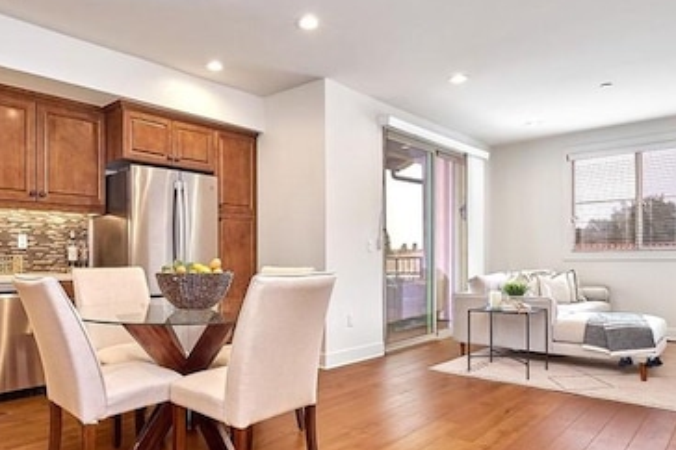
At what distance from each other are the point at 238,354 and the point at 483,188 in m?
6.12

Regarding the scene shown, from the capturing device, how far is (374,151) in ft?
16.8

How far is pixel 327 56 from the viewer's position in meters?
4.03

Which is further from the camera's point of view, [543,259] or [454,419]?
[543,259]

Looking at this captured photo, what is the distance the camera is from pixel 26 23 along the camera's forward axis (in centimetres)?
320

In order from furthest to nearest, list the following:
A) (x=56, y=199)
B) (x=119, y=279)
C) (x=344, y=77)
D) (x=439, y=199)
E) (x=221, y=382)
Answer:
(x=439, y=199), (x=344, y=77), (x=56, y=199), (x=119, y=279), (x=221, y=382)

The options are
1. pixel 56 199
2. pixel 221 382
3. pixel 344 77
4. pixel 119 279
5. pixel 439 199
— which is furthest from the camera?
pixel 439 199

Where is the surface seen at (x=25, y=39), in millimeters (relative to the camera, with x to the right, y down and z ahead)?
(-2104, -1233, 3185)

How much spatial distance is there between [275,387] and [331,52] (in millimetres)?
2826

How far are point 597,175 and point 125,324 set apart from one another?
20.9 ft

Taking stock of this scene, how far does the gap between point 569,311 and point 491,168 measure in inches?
118

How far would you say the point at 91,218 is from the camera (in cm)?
410

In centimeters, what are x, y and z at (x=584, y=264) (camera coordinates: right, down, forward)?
(310, 55, 675)

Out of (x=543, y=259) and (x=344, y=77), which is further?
(x=543, y=259)

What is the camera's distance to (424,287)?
19.7 ft

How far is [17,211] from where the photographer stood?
3.63m

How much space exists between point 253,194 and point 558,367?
125 inches

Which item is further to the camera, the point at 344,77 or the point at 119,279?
the point at 344,77

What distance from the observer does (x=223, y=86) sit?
4.55 meters

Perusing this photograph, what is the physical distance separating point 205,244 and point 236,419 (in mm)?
2614

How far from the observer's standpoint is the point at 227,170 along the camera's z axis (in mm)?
4638

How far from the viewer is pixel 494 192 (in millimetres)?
7532

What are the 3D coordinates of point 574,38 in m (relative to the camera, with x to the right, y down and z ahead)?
(1.67, -1.32, 3.94)
